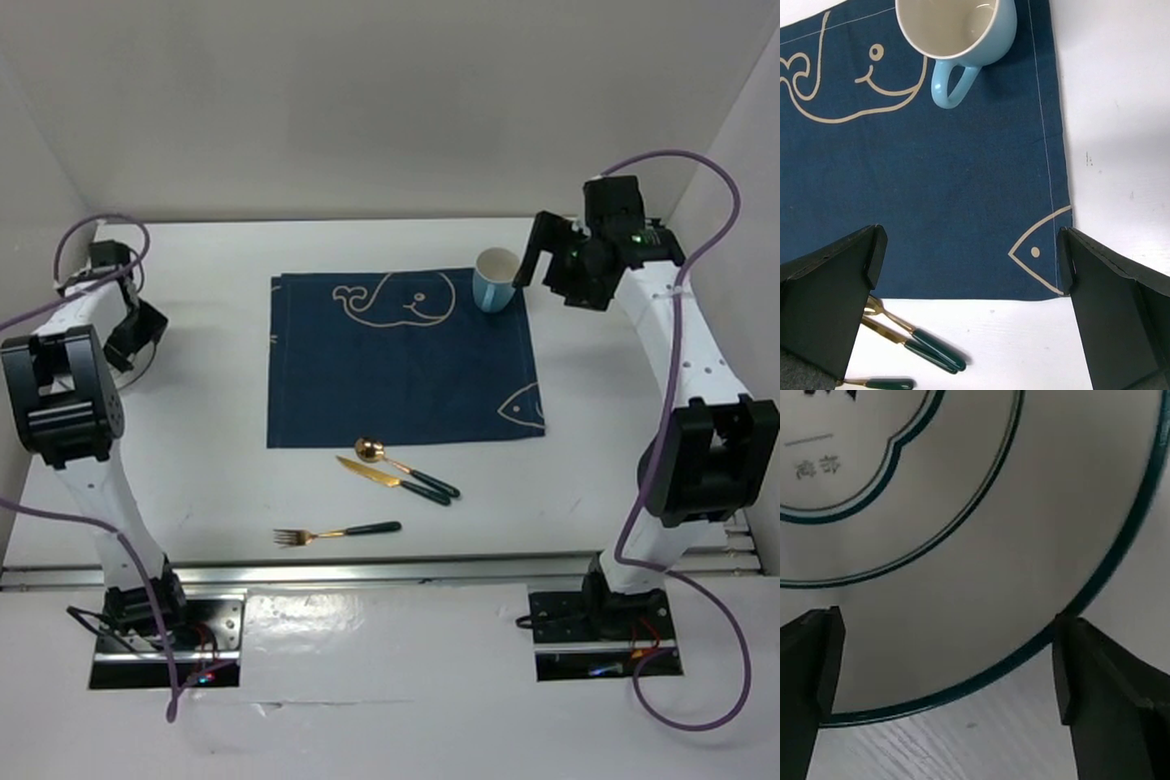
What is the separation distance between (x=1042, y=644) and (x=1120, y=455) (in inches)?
2.42

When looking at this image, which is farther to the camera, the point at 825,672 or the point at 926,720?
the point at 926,720

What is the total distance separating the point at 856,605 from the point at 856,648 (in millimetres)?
14

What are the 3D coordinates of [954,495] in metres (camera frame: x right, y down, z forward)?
(-0.006, -0.025, 0.152)

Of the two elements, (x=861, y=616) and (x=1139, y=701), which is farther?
(x=861, y=616)

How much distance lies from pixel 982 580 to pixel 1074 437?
0.157 ft

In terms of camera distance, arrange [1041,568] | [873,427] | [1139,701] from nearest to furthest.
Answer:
[1139,701]
[873,427]
[1041,568]

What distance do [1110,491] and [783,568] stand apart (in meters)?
0.095

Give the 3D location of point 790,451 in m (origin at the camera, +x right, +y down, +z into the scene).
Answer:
(-0.049, -0.035, 0.143)

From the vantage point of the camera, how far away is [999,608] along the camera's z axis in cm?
16.7

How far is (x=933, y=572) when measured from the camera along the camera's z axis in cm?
16.1

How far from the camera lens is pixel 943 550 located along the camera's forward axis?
0.519ft

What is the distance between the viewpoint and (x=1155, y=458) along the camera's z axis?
153 millimetres

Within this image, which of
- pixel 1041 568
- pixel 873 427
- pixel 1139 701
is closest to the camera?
pixel 1139 701

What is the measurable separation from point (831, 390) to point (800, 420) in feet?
0.037

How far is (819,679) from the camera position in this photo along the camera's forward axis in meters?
0.140

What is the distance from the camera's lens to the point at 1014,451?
149mm

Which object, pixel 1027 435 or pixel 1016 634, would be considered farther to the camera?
pixel 1016 634

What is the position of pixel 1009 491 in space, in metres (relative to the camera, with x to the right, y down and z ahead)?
(0.010, -0.026, 0.153)

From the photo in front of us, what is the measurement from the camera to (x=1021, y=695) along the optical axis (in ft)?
0.597

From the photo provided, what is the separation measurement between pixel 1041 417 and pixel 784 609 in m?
0.091

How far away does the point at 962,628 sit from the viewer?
169mm

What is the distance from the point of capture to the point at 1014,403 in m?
0.144
